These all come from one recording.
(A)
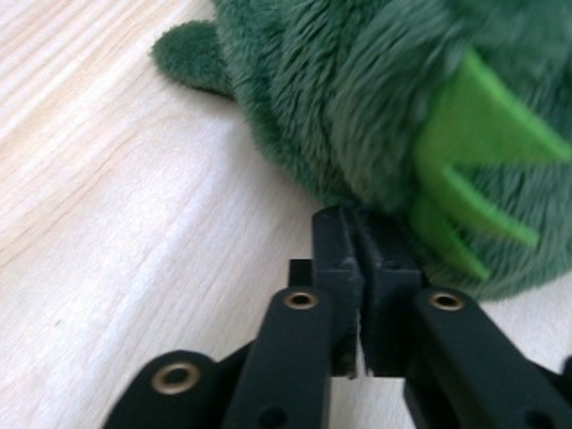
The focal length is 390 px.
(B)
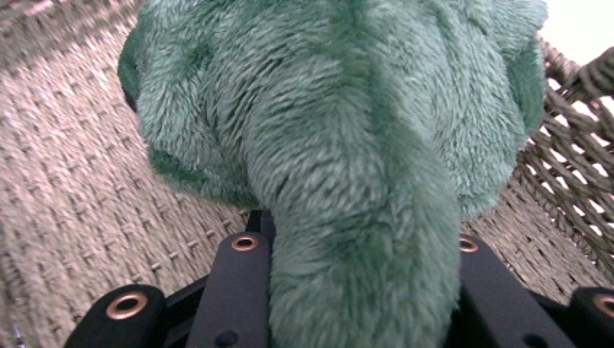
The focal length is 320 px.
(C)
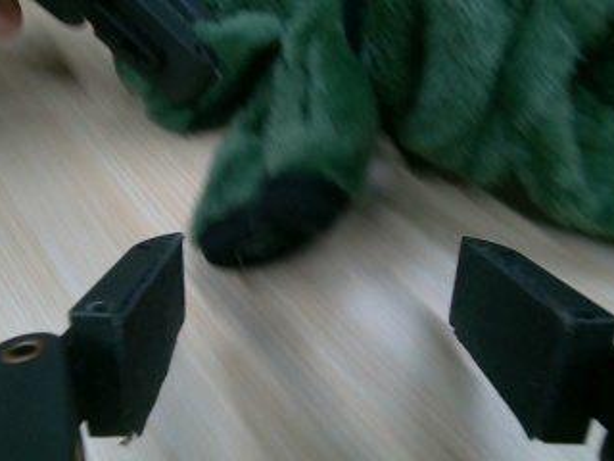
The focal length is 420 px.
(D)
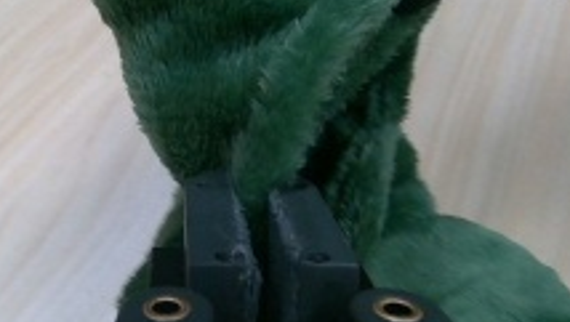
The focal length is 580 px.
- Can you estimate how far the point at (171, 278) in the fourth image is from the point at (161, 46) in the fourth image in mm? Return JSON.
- {"value_mm": 57}
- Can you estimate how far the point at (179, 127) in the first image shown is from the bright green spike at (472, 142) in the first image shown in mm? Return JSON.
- {"value_mm": 95}
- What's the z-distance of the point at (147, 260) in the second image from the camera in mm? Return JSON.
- {"value_mm": 166}
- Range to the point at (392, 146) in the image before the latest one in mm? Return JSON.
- {"value_mm": 147}
